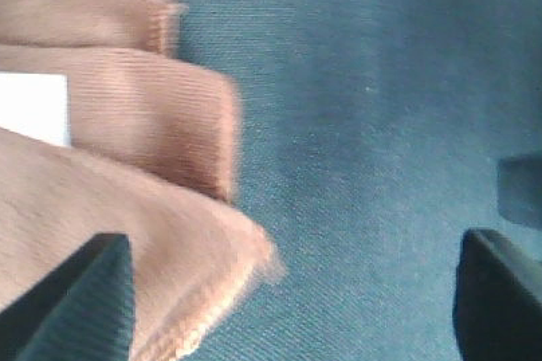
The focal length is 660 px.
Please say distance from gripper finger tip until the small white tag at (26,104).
My estimate: 120mm.

